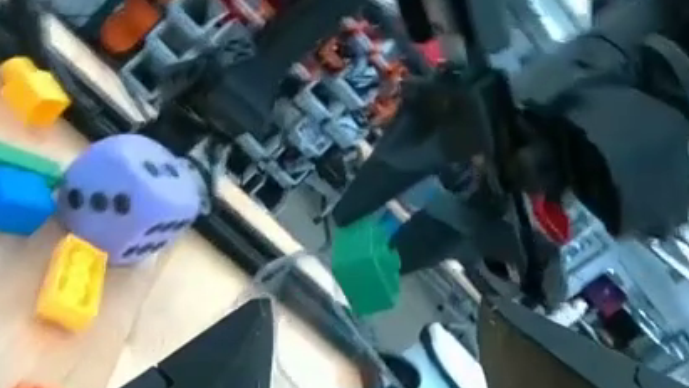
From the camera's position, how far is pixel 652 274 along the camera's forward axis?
5.00 metres

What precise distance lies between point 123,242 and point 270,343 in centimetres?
35.0

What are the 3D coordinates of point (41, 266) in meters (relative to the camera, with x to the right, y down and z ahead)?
(-0.215, 0.051, 0.369)

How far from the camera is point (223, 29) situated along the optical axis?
6.886ft

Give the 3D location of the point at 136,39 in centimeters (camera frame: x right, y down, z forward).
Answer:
(-93.9, -69.3, 242.4)

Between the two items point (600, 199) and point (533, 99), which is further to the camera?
point (533, 99)

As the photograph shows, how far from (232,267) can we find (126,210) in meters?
0.21

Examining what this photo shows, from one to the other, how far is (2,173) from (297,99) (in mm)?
1851

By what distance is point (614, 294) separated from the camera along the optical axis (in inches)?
207.20

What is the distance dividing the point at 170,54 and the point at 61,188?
1832mm

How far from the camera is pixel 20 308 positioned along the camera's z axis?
330 millimetres

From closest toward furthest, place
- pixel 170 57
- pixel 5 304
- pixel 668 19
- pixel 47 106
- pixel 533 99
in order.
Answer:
pixel 533 99, pixel 668 19, pixel 5 304, pixel 47 106, pixel 170 57

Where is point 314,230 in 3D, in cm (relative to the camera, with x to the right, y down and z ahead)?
(-20.4, 24.8, 356.9)

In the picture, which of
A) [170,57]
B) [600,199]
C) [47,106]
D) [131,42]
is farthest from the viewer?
[131,42]

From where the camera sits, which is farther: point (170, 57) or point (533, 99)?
point (170, 57)

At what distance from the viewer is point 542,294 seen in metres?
0.28

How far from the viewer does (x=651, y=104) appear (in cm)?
23.3

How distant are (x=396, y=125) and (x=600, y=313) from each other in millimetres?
5792

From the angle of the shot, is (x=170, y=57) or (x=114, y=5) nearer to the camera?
(x=170, y=57)

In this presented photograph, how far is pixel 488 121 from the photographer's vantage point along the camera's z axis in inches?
9.72

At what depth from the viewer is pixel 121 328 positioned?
390 mm

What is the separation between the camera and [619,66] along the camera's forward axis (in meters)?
0.26

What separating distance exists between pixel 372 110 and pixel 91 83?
1.71 m
